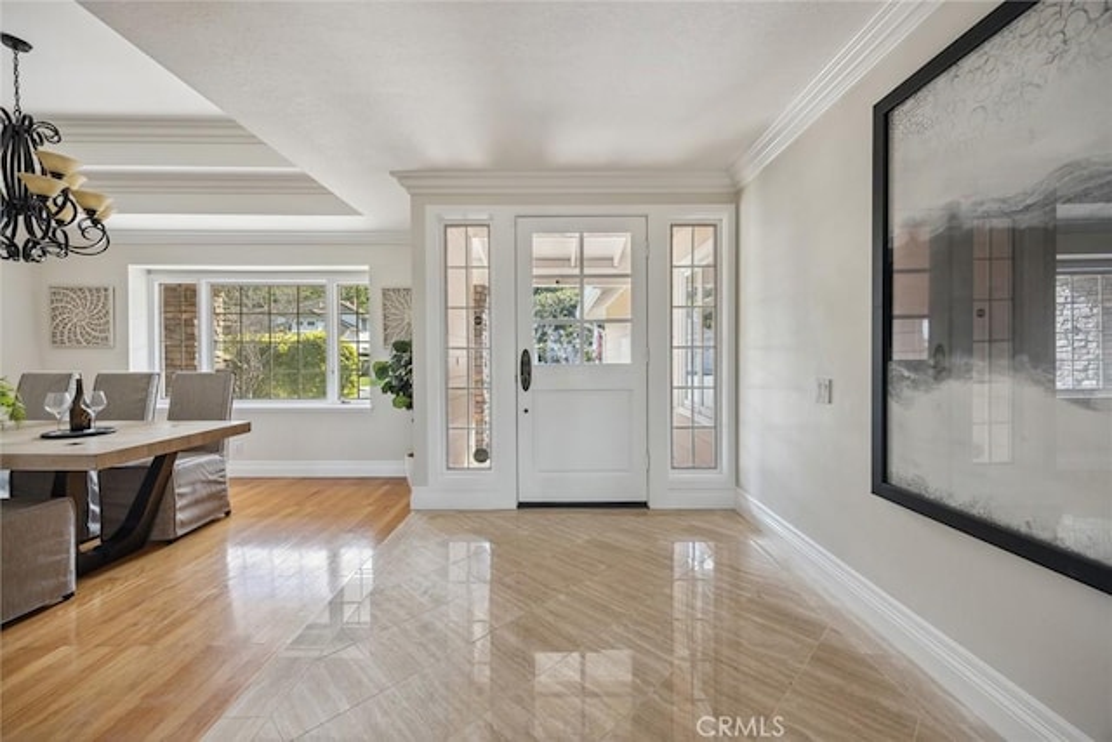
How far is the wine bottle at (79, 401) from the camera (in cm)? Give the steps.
Endpoints: (80, 374), (80, 432)
Actual size: about 32.9 cm
Apparent size = 432 - 374 = 58 px
Focal length: about 540 px
Distance = focal length * actual size / apparent size = 540 * 32.9 / 58 = 306.3 cm
